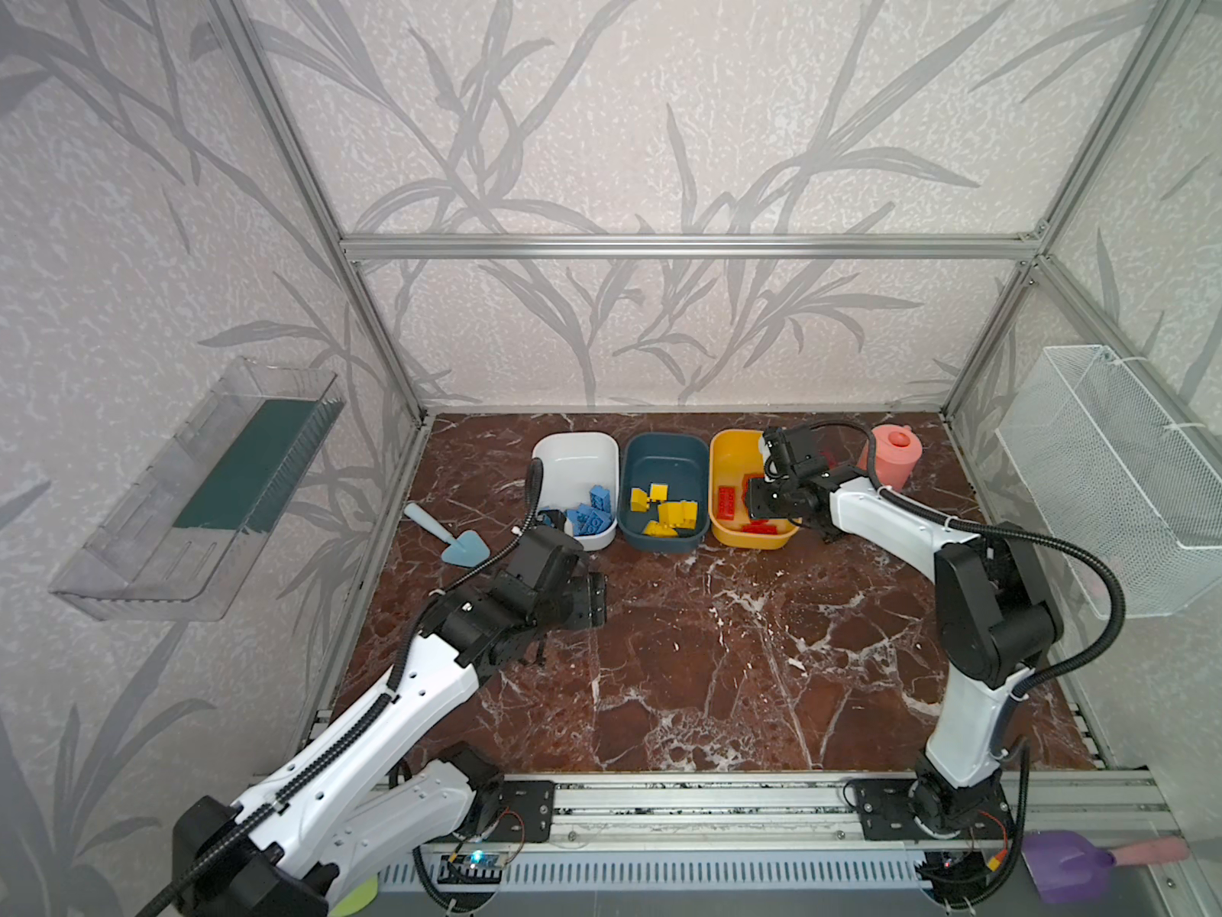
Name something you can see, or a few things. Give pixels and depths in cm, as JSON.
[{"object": "purple toy shovel pink handle", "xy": [1067, 868], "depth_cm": 70.2}]
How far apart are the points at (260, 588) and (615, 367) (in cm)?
72.0
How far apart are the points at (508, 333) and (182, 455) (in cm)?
57.9
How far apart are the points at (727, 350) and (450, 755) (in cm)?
85.3
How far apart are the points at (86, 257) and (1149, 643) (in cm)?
135.4
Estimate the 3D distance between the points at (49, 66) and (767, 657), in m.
1.069
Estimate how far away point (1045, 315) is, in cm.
98.7
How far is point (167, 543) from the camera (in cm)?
64.6
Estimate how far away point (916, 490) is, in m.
1.093
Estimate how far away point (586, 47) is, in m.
0.765
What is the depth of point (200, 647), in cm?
70.2
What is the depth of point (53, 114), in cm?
52.9
